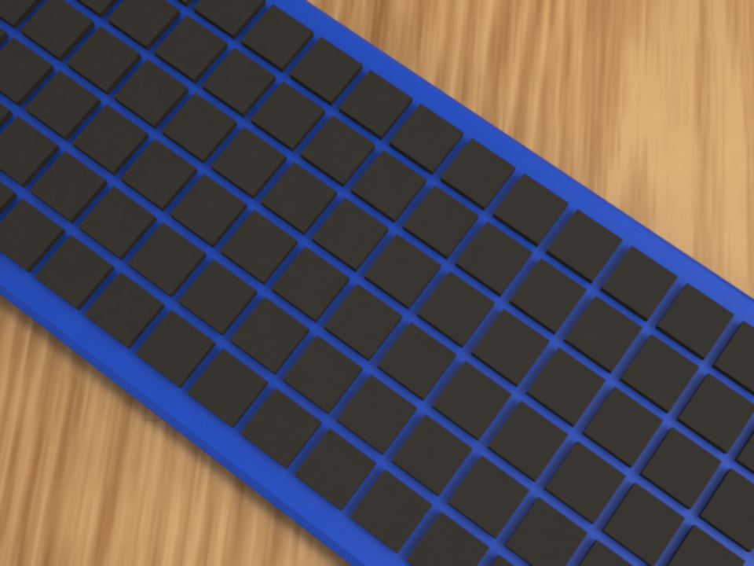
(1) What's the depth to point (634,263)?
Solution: 32.2 cm.
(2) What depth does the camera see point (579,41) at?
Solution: 36.2 cm.
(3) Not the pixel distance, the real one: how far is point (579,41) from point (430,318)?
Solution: 11.2 cm.
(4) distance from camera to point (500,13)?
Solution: 36.5 cm.
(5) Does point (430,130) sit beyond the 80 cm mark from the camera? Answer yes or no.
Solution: No.
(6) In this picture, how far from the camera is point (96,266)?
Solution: 32.1 cm.
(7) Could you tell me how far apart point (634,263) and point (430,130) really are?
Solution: 7.2 cm.
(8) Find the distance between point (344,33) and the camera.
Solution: 34.7 cm.
